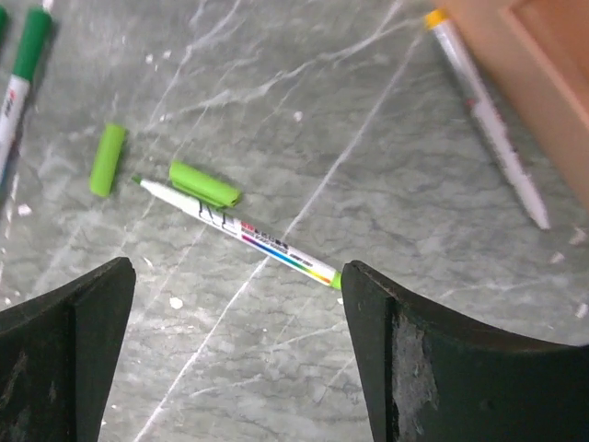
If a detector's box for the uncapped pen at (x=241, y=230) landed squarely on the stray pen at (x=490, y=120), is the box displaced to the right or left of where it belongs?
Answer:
right
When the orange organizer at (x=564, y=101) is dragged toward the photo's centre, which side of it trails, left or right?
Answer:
right
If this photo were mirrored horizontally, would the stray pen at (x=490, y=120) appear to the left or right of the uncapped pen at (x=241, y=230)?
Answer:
left
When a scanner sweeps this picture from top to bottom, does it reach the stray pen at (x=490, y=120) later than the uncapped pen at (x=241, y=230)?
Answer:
no
